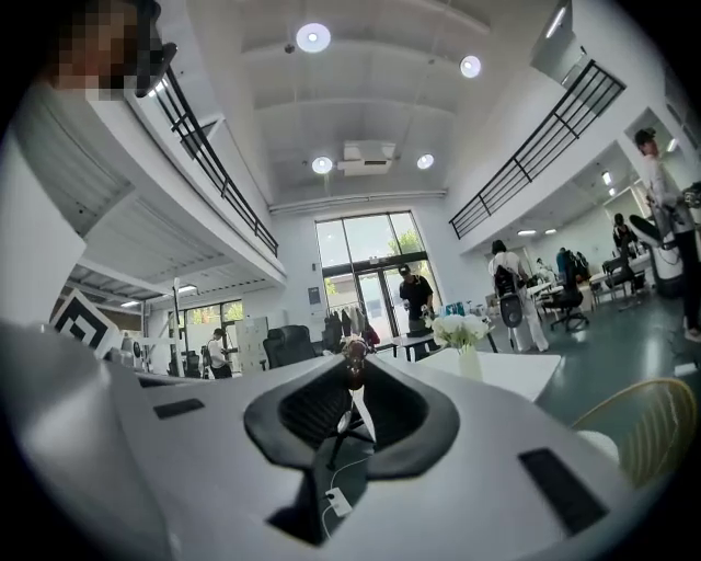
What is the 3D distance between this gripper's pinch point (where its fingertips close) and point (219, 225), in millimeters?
2558

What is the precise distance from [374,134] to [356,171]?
3.895 ft

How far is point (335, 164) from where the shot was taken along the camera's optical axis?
4.43m

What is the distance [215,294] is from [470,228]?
8.30 meters

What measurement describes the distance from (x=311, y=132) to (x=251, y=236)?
3210 mm

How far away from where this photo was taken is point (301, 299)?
435.4 cm

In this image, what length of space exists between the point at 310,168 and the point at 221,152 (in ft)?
8.93

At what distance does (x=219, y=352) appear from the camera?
7.954ft

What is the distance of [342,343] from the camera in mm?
4026

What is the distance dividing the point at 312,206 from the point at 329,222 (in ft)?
2.65

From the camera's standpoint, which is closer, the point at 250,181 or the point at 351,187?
the point at 250,181

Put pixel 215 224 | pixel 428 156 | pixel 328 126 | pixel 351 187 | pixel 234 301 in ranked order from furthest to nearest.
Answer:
pixel 351 187 → pixel 234 301 → pixel 428 156 → pixel 328 126 → pixel 215 224

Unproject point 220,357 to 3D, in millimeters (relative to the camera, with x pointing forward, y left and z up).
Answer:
(2408, 2488, -1487)

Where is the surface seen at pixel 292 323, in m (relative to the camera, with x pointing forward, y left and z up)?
(4.137, 1.620, -1.212)

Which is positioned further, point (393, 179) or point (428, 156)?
point (393, 179)

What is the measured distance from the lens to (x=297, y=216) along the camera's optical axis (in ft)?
16.63

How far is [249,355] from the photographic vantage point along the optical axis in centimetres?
348.8

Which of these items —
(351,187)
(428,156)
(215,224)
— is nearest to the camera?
(215,224)

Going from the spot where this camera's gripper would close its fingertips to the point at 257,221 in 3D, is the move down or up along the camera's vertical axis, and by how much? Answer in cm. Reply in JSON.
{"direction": "up", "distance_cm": 134.8}

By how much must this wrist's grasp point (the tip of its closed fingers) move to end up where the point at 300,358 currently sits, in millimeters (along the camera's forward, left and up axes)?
(1165, 443, -626)

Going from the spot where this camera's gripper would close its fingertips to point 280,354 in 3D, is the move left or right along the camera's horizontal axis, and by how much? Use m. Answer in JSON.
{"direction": "left", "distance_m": 0.542}

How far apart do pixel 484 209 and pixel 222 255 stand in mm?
6476

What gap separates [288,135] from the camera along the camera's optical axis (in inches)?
128.82

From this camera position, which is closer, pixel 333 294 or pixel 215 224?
pixel 215 224

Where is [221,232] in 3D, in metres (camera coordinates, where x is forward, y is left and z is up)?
(1.824, 1.770, 0.604)

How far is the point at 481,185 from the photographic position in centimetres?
368.0

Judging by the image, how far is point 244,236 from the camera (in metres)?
2.33
